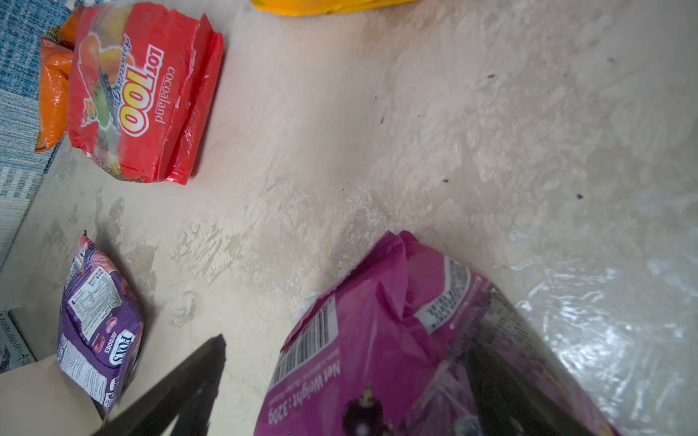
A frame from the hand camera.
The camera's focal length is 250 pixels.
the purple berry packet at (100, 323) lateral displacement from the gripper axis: 25.0 cm left
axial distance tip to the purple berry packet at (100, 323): 12.0 cm
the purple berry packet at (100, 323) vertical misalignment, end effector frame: 12.0 cm down
